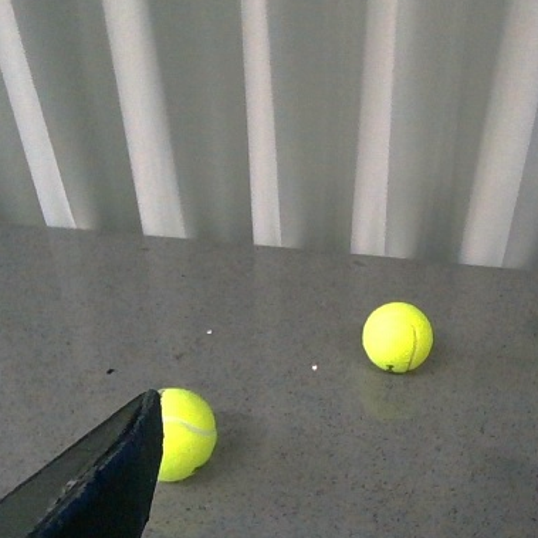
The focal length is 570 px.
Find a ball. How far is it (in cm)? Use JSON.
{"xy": [396, 330], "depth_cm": 52.8}
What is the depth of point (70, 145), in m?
0.756
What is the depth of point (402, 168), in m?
0.699
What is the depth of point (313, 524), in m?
0.402
